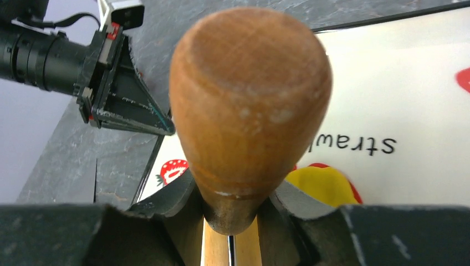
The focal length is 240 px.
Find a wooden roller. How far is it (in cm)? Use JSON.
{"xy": [250, 70], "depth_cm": 4.7}
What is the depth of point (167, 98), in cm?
33.4
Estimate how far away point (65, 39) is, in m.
0.242
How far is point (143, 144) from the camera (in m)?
0.321
